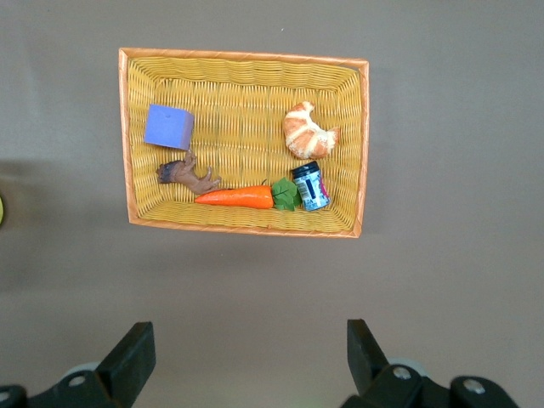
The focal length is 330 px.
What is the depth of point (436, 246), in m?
0.61
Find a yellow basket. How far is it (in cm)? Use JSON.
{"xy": [239, 95], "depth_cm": 57.7}
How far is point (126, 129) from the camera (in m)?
0.52
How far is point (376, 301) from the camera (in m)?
0.63
